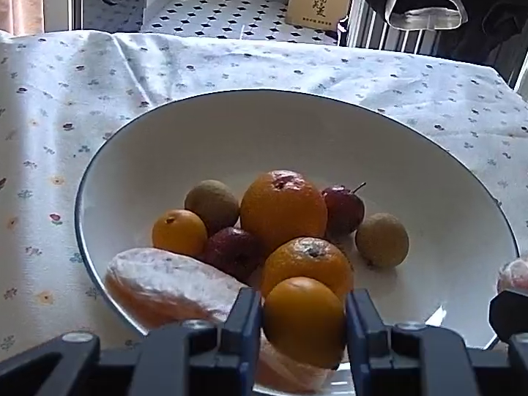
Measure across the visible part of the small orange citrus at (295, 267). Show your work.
True size ≈ 3.7 cm
Edge pixels: (264, 266), (352, 270)
Size in pixels = √((352 - 264)² + (270 - 266)²) = 88 px
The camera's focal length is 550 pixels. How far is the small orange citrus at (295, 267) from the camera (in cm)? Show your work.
Depth = focal length · true size / size in pixels = 550 · 3.7 / 88 = 23.1 cm
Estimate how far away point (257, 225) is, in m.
0.246
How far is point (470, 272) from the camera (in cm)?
25.3
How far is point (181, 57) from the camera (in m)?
0.427
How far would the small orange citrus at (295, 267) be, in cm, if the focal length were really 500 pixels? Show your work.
Depth = focal length · true size / size in pixels = 500 · 3.7 / 88 = 21.0 cm
